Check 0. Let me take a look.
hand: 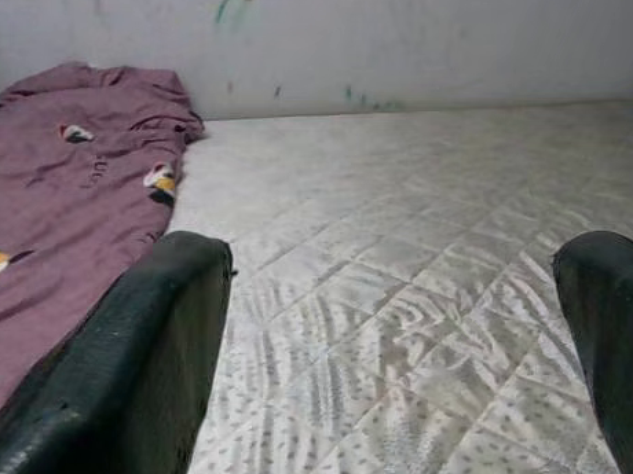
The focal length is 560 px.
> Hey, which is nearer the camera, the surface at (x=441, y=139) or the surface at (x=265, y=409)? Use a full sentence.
The nearer to the camera, of the surface at (x=441, y=139) and the surface at (x=265, y=409), is the surface at (x=265, y=409).
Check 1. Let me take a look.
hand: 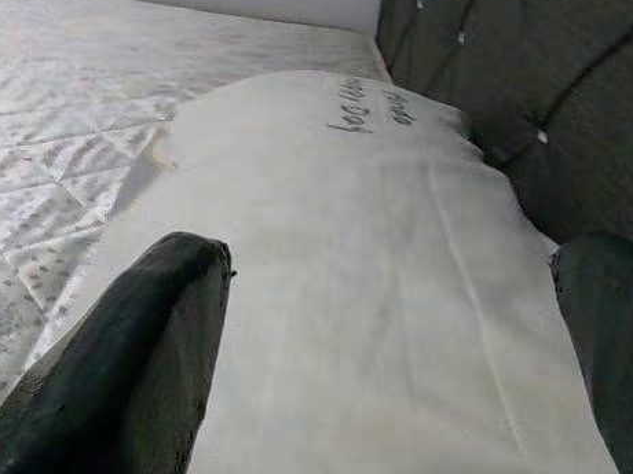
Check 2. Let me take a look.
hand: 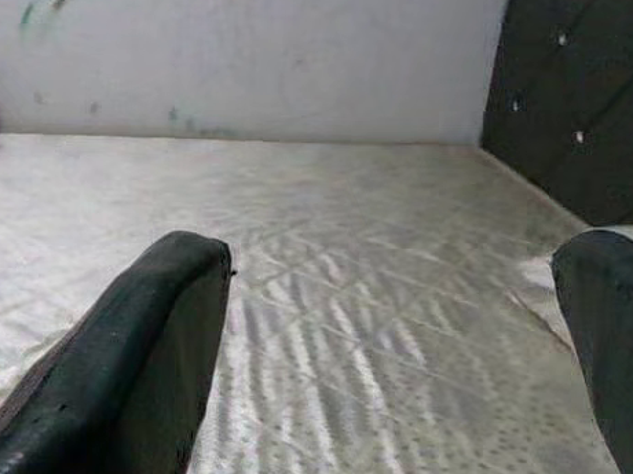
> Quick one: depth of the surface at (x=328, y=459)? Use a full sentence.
The distance between the lens and the surface at (x=328, y=459) is 0.551 metres.
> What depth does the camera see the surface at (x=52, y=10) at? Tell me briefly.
The surface at (x=52, y=10) sits 1.249 metres from the camera.
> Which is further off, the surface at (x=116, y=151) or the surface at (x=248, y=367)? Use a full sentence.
Between the surface at (x=116, y=151) and the surface at (x=248, y=367), the one lying at greater depth is the surface at (x=116, y=151).
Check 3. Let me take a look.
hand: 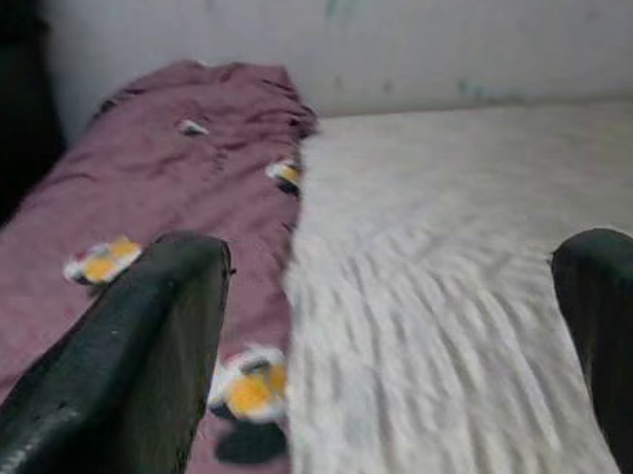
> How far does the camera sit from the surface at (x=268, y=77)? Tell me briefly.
The depth of the surface at (x=268, y=77) is 1.235 metres.
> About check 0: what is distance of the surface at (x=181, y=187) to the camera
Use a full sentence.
Relative to the camera, the surface at (x=181, y=187) sits at a depth of 1.051 metres.
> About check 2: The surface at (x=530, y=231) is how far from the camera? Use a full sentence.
Relative to the camera, the surface at (x=530, y=231) sits at a depth of 1.054 metres.
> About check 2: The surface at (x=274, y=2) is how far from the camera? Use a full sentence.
Looking through the camera, the surface at (x=274, y=2) is about 1.304 metres away.
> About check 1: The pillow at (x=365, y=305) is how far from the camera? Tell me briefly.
The pillow at (x=365, y=305) is at a depth of 0.248 metres.
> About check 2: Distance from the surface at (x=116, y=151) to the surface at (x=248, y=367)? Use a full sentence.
Going straight from the surface at (x=248, y=367) to the surface at (x=116, y=151) covers 0.789 metres.
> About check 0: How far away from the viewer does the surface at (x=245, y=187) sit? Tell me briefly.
The depth of the surface at (x=245, y=187) is 1.043 metres.
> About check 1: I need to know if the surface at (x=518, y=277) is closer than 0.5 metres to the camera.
yes
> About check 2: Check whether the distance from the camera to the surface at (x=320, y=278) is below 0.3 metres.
no
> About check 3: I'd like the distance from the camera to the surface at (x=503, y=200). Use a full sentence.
Looking through the camera, the surface at (x=503, y=200) is about 0.832 metres away.
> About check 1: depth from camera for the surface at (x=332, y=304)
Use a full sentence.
The distance from the camera to the surface at (x=332, y=304) is 0.250 metres.
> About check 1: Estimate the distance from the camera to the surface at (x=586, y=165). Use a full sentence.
The distance between the lens and the surface at (x=586, y=165) is 0.361 metres.
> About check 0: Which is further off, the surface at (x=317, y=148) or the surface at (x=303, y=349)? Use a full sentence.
Measured from the camera, the farther of the surface at (x=317, y=148) and the surface at (x=303, y=349) is the surface at (x=317, y=148).
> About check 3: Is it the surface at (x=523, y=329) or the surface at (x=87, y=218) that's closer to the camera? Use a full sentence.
Of the surface at (x=523, y=329) and the surface at (x=87, y=218), the one in front from the camera's view is the surface at (x=523, y=329).
